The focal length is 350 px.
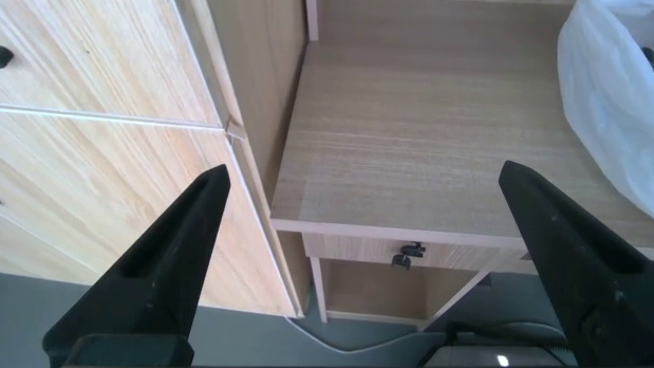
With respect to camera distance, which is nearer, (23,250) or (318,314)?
(23,250)

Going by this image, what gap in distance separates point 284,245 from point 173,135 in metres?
0.29

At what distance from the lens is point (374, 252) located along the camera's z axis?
473 millimetres

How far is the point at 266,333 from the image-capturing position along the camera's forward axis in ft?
3.26

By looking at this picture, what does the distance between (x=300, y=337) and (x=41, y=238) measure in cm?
66.1

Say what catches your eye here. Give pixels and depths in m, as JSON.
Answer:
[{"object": "bag", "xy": [624, 89], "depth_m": 0.360}]

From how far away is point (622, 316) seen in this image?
7.2 cm

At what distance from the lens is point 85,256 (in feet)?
2.41

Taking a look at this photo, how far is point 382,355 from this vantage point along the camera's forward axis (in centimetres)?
96.8

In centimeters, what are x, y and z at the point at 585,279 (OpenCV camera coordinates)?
(6.3, 2.3, 8.3)

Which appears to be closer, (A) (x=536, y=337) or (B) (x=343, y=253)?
(B) (x=343, y=253)

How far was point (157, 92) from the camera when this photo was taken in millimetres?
295

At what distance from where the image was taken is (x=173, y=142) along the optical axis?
349mm

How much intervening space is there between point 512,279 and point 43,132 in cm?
119.7

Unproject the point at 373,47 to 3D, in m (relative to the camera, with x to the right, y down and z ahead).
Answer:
(0.076, -0.220, 0.568)

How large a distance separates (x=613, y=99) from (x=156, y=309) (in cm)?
46.7

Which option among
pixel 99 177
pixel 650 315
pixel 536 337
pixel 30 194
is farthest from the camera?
pixel 536 337

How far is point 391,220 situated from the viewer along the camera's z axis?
0.39 metres
